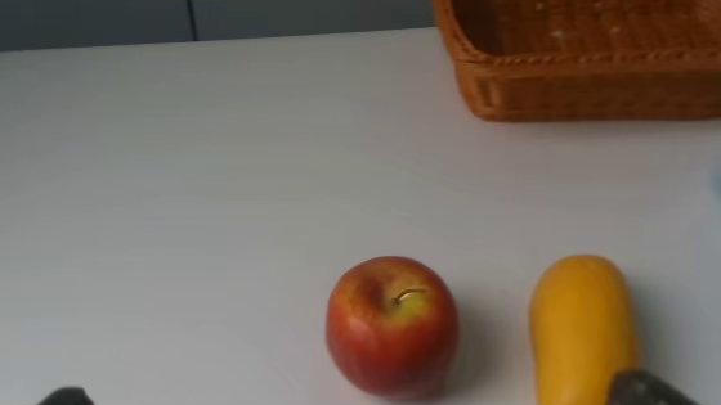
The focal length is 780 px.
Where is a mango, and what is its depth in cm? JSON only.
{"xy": [582, 324], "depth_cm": 45.2}
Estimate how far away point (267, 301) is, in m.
0.525
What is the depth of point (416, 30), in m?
0.724
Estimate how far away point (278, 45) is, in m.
0.704
